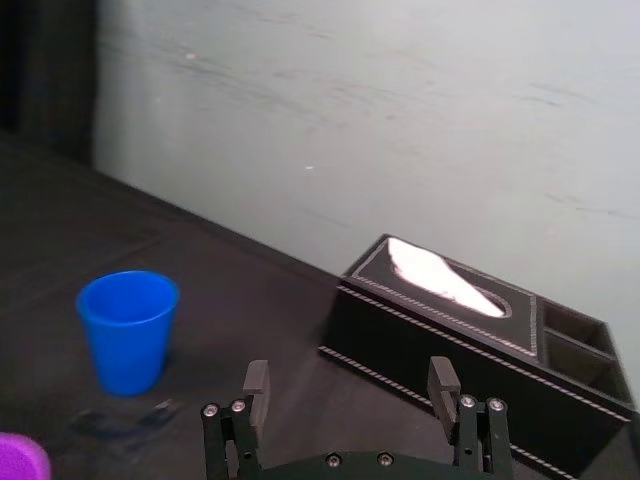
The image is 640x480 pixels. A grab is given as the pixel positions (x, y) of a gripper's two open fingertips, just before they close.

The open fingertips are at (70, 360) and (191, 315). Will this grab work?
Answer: Yes

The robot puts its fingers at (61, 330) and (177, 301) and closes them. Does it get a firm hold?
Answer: Yes

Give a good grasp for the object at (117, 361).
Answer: [[64, 332], [189, 320]]

